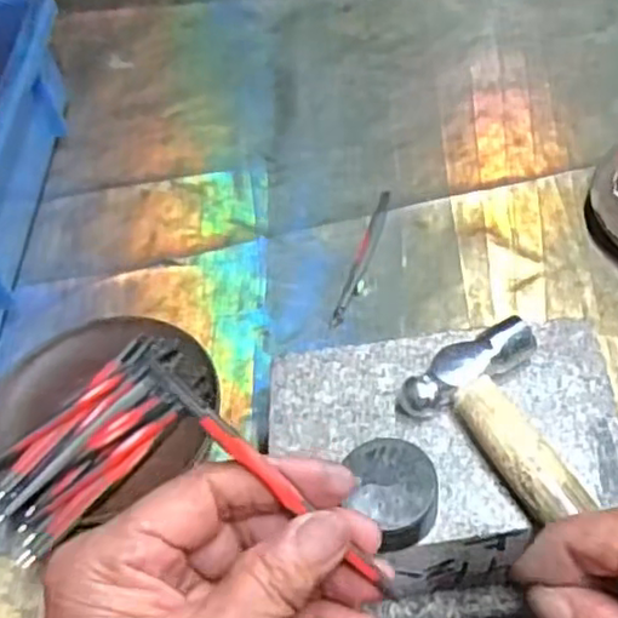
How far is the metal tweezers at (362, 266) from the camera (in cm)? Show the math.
Edges: (388, 191), (335, 327)
True span parallel to the image plane ≈ 8.6 cm
Apparent span = √((388 − 335)² + (327 − 191)²) = 146 px
Focal length ≈ 780 px
Distance = focal length × true span ÷ apparent span = 780 × 8.6 ÷ 146 = 45.9 cm
